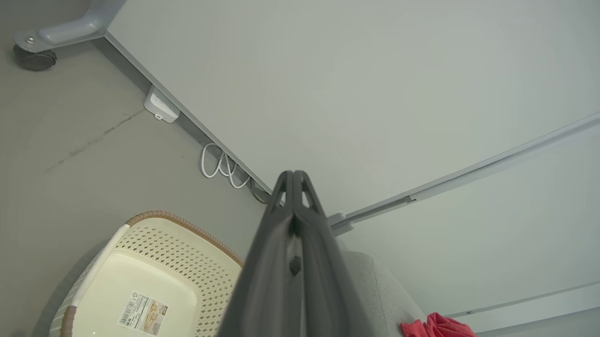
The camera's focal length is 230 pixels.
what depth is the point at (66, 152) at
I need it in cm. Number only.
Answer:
43.8
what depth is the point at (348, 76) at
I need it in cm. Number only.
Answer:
59.5
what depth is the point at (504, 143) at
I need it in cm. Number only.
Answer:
69.0
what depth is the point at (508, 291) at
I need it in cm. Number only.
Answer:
119.7
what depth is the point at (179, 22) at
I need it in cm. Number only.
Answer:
53.5
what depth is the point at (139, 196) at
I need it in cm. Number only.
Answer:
52.5
